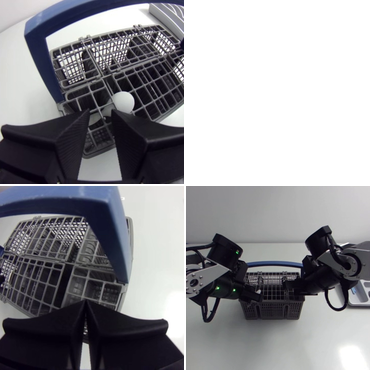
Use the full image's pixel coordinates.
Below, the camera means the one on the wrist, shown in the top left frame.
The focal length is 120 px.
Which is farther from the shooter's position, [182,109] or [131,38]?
[182,109]

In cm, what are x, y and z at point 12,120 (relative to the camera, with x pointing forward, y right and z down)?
(23.5, -20.2, 7.6)

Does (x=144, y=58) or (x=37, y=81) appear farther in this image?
(x=37, y=81)

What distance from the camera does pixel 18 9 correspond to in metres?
0.374

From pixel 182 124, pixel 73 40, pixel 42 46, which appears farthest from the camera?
pixel 73 40

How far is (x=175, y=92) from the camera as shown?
0.127m

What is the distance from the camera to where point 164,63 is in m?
0.140

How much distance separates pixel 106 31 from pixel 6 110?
1.259ft

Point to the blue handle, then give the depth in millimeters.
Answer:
(38, 51), 58 millimeters

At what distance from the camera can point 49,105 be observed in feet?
0.812

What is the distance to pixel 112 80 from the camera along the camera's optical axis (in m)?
0.141

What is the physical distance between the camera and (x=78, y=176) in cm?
18.3

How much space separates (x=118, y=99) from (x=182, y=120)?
0.217 metres

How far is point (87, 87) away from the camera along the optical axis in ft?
0.452

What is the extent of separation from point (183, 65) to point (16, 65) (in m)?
0.419

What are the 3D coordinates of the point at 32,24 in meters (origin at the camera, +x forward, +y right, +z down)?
(0.046, -0.032, -0.034)

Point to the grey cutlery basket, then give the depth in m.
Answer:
(146, 76), 0.143 m

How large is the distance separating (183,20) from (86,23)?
515mm

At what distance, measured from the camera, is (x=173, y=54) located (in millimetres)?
142
